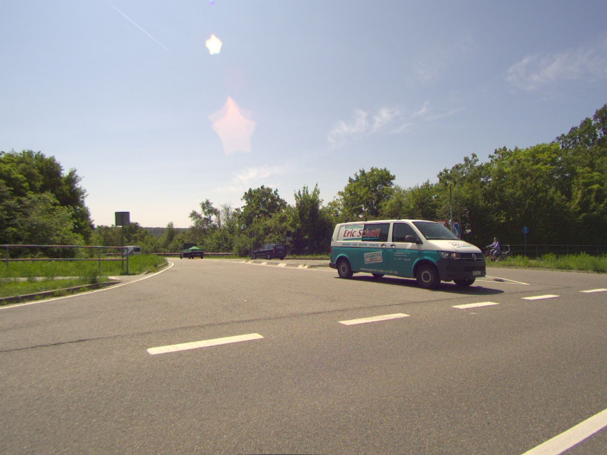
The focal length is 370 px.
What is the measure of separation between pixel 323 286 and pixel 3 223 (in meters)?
27.7

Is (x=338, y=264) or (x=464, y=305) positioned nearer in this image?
(x=464, y=305)

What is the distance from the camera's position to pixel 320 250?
127 feet

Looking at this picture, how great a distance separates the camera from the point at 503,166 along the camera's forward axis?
39.6 metres

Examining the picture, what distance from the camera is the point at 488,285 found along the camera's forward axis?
10.7 m

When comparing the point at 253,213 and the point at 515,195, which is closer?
the point at 515,195

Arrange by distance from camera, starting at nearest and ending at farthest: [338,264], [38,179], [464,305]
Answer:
[464,305] < [338,264] < [38,179]

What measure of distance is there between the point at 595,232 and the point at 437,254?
1411 inches

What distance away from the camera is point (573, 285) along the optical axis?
37.3 ft

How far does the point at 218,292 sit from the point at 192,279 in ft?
11.0

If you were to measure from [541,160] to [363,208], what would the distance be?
19207mm

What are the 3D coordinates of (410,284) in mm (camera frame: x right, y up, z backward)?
(2940, -1535, -10532)

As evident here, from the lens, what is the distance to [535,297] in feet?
29.8

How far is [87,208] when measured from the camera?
137ft

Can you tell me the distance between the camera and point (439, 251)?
10.2m

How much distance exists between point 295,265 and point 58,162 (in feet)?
110

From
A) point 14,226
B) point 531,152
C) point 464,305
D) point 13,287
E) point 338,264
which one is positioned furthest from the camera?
point 531,152

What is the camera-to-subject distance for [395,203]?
1563 inches

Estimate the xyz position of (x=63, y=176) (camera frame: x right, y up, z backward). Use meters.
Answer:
(-25.92, 5.29, -38.98)

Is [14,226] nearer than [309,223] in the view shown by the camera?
Yes

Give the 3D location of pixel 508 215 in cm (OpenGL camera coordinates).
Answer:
(1817, 105, -3438)

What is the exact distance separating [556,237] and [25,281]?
1601 inches

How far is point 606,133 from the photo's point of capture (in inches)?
1613
